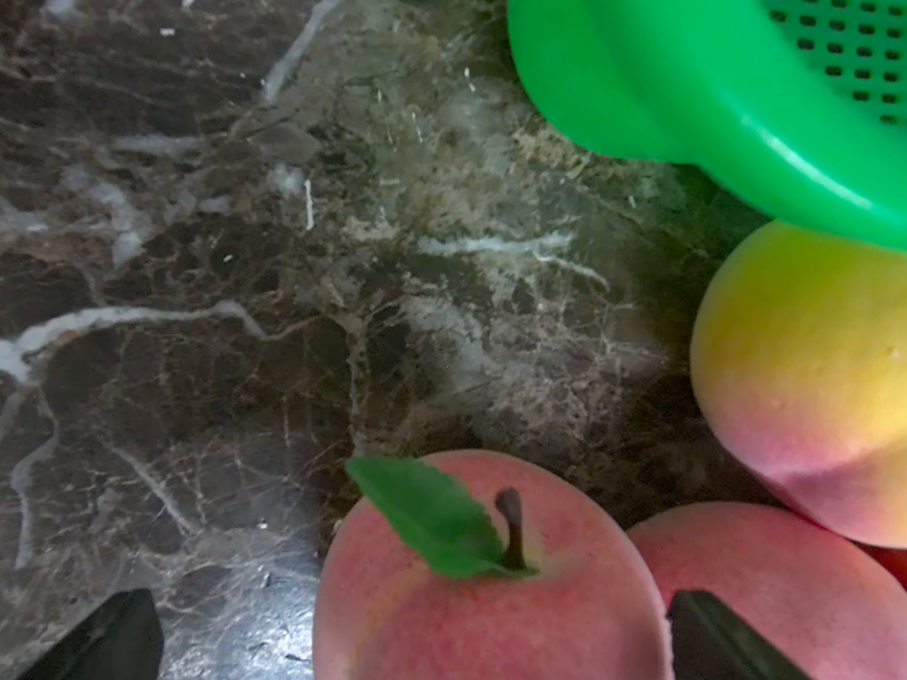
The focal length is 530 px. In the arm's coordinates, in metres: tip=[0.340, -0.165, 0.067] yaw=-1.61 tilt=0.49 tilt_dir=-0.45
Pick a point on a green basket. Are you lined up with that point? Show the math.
Green basket: pixel (851, 24)
Going straight down, the gripper lands at: (411, 615)
Error right in the picture ≈ 0.156 m
Error up in the picture ≈ 0.136 m
Picture right, in the arm's axes = (cos(yaw), sin(yaw)) = (cos(-1.61), sin(-1.61)) = (-0.039, -0.999)
Picture up, in the arm's axes = (-sin(yaw), cos(yaw)) = (0.999, -0.039)
Move = error right × picture right + error up × picture up = 0.156 × (-0.039, -0.999) + 0.136 × (0.999, -0.039) = (0.130, -0.161) m
New position = tip + move = (0.340, -0.165) + (0.130, -0.161) = (0.470, -0.326) m
Distance to move = √(0.130² + (-0.161)²) = 0.207 m
Lined up (within 0.02 m)? 0.207 ≥ 0.02, so no
